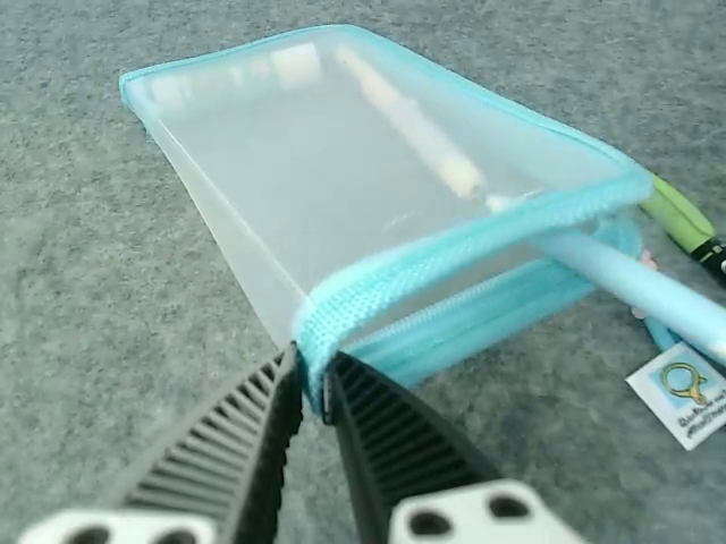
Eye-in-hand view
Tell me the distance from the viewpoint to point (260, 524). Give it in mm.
85 millimeters
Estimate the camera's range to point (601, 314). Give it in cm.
18.1 centimeters
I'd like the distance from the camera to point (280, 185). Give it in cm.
21.0 centimeters
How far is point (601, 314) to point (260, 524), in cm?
14.2 centimeters
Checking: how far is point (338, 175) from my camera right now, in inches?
8.4 inches
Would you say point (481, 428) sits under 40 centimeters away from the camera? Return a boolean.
True
